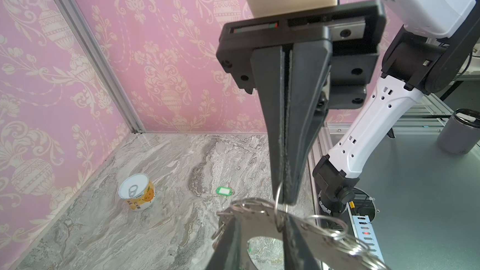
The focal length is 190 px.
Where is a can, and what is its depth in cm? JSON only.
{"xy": [135, 189], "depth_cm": 50.0}
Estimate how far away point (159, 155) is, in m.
0.673
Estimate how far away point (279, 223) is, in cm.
9.4
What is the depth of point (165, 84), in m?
0.704
